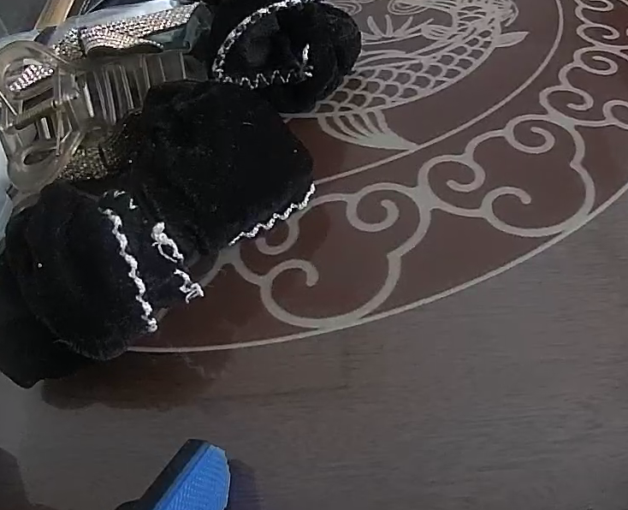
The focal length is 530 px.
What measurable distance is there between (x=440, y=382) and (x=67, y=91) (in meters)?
0.139

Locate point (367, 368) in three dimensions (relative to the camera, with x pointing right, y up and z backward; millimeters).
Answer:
(13, -28, -128)

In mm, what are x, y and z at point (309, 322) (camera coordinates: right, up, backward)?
(-1, -18, -139)

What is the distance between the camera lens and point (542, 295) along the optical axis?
0.128 meters

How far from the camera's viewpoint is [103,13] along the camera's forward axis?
18.6 centimetres

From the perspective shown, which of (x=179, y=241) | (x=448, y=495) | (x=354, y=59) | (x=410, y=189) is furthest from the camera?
(x=354, y=59)

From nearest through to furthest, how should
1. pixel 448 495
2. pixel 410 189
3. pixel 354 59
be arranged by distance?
pixel 448 495, pixel 410 189, pixel 354 59

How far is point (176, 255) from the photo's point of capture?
0.429 ft

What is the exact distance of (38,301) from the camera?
0.391ft

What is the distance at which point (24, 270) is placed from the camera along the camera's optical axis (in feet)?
0.399

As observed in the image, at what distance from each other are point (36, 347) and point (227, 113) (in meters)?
0.081

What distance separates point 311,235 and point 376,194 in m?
0.023

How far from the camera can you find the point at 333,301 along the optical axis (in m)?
0.141

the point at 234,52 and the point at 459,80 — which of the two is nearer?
the point at 234,52

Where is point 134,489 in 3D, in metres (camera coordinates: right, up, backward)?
(-0.050, -0.059, -0.124)

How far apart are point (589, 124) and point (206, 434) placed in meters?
0.154

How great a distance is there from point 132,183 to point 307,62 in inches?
2.85

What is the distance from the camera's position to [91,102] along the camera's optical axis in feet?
0.544

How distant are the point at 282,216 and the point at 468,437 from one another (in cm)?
8.2

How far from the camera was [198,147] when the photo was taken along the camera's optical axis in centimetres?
13.2

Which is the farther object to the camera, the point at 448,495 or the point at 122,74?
the point at 122,74

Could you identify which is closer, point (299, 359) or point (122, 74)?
point (299, 359)

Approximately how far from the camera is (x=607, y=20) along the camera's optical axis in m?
0.195
